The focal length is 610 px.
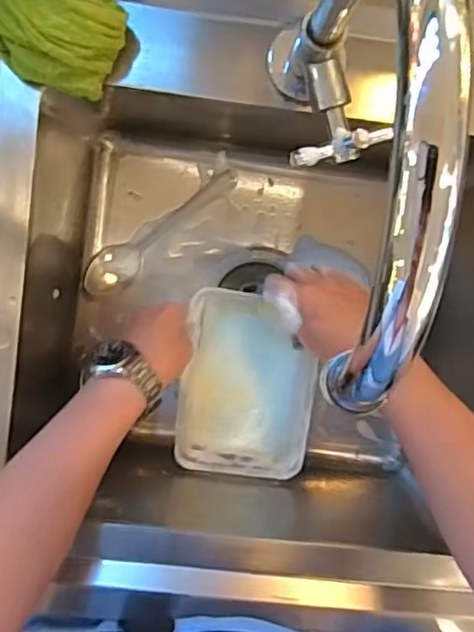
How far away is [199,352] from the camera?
60.5cm

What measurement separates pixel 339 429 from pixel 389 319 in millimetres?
502

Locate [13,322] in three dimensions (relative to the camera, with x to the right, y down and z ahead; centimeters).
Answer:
(-15.6, 0.4, 43.4)

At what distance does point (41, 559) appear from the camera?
371mm

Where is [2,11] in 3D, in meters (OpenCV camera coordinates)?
(-0.144, -0.188, 0.376)

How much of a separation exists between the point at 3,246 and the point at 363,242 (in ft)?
1.15

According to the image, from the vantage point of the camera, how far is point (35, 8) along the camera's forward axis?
1.216 feet

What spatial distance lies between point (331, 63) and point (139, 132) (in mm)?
290

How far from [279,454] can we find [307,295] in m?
0.18

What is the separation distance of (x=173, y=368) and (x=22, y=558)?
17.4cm

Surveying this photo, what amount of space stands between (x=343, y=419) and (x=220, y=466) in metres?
0.14

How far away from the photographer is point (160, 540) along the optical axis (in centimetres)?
52.5

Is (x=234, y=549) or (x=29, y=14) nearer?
(x=29, y=14)

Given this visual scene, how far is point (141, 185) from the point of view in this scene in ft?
2.01

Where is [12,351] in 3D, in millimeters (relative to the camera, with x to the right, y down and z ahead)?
(-157, 25, 436)

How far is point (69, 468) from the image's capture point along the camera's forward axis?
39.0cm

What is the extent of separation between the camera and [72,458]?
1.284ft

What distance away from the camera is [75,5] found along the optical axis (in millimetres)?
365

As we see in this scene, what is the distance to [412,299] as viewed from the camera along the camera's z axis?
15.6 centimetres
